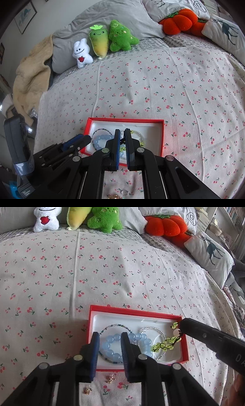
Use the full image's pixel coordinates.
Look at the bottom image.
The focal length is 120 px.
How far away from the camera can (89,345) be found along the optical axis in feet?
0.29

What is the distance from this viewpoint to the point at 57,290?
8.18 inches

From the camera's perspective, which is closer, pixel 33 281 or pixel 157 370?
pixel 157 370

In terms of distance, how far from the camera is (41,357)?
0.14 m

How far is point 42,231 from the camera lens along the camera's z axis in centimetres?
30.1

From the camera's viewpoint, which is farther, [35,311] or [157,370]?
[35,311]

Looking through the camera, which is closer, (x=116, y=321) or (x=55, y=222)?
(x=116, y=321)

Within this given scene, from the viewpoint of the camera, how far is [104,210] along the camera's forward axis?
351 mm

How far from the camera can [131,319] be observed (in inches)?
7.45

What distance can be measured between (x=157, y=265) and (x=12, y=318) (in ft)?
1.40

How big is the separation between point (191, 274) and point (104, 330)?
455 millimetres

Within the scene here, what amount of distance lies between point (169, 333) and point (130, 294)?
0.13 metres

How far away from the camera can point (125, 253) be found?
31.5 cm

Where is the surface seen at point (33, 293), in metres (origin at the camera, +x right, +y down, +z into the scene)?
(-0.180, -0.027, 0.183)

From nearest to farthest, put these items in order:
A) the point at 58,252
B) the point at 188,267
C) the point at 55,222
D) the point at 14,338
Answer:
the point at 14,338 < the point at 58,252 < the point at 55,222 < the point at 188,267

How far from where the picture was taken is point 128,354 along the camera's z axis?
85mm

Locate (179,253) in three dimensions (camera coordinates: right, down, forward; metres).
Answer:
(0.335, -0.299, 0.554)

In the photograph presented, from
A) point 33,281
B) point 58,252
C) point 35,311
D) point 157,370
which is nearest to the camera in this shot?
point 157,370

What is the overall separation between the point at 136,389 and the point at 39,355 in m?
0.17

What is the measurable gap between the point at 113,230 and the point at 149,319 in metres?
0.49

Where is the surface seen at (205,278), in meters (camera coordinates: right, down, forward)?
(0.439, -0.144, 0.470)

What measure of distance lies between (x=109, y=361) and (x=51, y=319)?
12.3 cm

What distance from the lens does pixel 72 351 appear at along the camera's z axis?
0.17m
